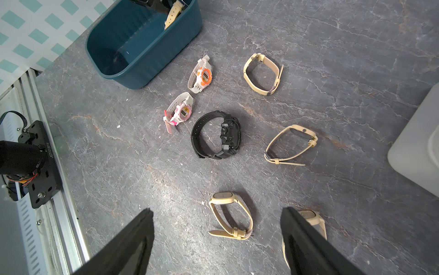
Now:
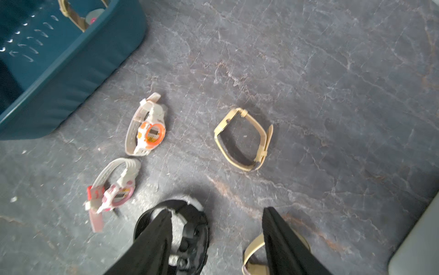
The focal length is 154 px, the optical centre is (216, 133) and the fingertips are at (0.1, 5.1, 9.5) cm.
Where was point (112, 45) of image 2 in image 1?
[184, 30]
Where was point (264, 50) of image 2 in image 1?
[276, 26]
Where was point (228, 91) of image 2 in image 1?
[252, 52]
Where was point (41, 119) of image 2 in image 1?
[139, 77]
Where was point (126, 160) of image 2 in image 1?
[188, 93]
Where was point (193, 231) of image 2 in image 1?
[229, 122]
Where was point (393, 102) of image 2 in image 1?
[376, 43]
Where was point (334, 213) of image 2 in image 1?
[336, 121]
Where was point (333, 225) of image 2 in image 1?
[336, 129]
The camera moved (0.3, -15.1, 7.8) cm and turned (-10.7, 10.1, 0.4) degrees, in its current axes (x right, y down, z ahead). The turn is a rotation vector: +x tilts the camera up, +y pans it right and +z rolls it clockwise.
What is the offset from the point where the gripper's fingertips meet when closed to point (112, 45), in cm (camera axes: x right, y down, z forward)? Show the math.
Match in image 1: (184, 30)
Lens distortion: small, but non-square pixels can throw off triangulation
Estimated depth ≈ 17.3 cm
Right of the camera ≈ -11.8 cm
Down from the camera ≈ -9.2 cm
From the fingertips = (right, down, depth) − fingertips = (-11.8, -9.2, 17.3) − (0.1, 5.1, 9.5) = (-11.9, -14.3, 7.8) cm
Between the fingers? no
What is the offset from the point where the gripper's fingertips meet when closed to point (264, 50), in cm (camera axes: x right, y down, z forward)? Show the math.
Match in image 1: (276, 26)
Lens distortion: small, but non-square pixels can throw off triangulation
Estimated depth ≈ 19.8 cm
Right of the camera ≈ 6.2 cm
Down from the camera ≈ -10.0 cm
From the fingertips = (right, down, depth) − fingertips = (6.2, -10.0, 19.8) − (0.1, 5.1, 9.5) = (6.1, -15.1, 10.3) cm
Between the fingers? no
